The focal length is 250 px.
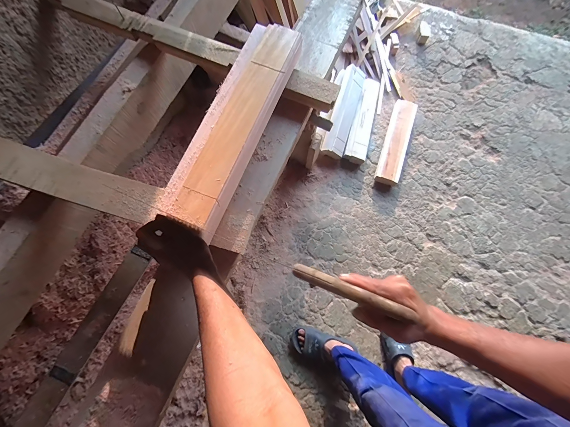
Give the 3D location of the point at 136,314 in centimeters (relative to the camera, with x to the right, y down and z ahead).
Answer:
(-28.9, 19.7, 49.0)

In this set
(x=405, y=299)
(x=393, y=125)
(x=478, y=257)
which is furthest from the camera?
(x=393, y=125)

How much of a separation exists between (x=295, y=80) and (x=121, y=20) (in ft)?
1.49

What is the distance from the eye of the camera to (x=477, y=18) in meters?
1.62

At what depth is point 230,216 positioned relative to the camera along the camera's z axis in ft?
1.67

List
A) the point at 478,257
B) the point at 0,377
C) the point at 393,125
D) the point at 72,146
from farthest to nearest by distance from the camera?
the point at 393,125 > the point at 478,257 > the point at 0,377 > the point at 72,146

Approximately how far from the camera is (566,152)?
135.4cm

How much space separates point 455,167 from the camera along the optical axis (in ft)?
4.35

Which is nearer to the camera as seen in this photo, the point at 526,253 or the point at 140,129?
the point at 140,129

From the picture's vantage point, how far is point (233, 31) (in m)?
0.81

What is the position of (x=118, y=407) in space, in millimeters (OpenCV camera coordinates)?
(-295, 346, 446)

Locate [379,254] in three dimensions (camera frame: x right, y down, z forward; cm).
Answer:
(45.4, 19.7, 120.7)

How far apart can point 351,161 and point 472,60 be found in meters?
1.02

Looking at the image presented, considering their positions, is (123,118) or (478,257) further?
(478,257)

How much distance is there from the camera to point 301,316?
113.0 cm

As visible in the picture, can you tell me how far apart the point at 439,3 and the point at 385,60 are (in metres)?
0.81

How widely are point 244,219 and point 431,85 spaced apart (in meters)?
1.53

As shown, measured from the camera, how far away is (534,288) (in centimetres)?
115.7

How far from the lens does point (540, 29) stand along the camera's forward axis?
1680 mm

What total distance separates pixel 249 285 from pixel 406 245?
2.513 ft

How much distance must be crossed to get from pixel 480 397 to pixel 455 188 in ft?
3.15

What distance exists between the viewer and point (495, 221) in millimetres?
1240

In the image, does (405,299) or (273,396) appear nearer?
(273,396)
